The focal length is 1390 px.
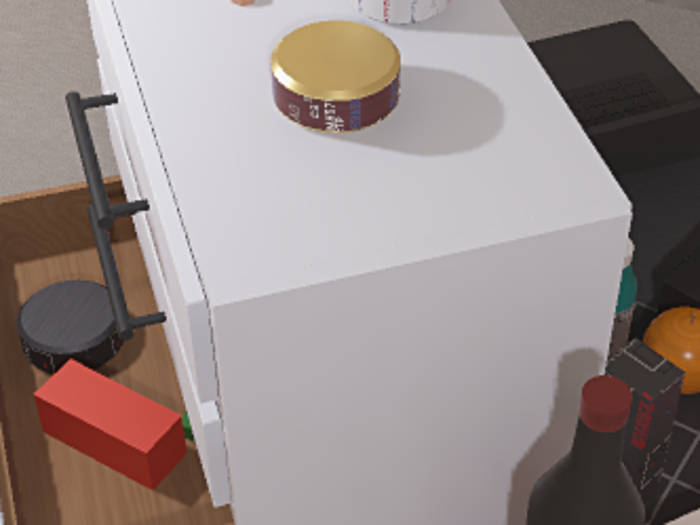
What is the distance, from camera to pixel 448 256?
2.723 feet

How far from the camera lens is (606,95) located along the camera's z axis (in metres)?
1.48

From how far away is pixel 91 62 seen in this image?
5.076 feet

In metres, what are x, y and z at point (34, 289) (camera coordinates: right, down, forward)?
(-0.277, 0.024, 1.273)

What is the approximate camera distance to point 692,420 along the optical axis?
1.18 m

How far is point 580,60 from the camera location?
1522 mm

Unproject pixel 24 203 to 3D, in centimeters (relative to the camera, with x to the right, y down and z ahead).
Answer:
(-28.2, -5.2, 125.4)

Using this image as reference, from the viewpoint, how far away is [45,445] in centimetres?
115.0

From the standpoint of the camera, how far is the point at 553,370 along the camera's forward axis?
0.94m

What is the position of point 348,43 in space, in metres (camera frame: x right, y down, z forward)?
(0.000, -0.145, 0.922)

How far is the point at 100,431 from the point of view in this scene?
3.614 feet

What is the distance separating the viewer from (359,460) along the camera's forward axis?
94.3 centimetres
